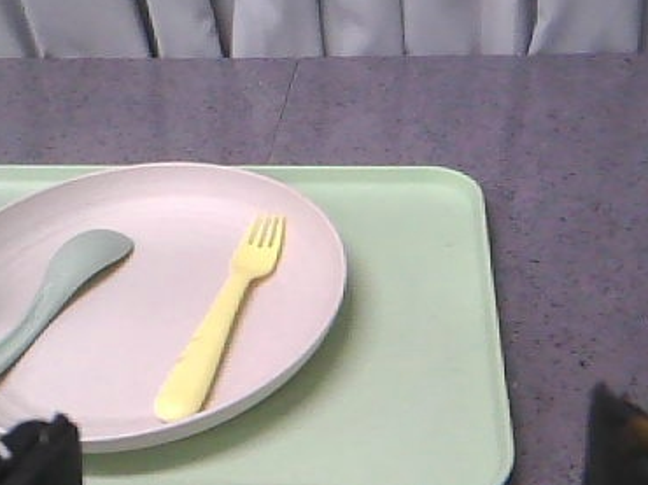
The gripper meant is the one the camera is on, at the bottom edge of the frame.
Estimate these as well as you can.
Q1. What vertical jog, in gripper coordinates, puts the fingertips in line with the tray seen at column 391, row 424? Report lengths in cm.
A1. Down: 15 cm.

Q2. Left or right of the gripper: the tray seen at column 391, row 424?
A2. Right.

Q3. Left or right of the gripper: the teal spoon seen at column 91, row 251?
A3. Left.

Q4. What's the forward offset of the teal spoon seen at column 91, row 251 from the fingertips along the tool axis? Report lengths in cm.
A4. 36 cm.

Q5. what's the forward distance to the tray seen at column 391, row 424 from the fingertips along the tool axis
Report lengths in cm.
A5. 24 cm.

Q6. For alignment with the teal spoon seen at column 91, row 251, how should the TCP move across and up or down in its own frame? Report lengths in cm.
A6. Left: 13 cm, down: 11 cm.

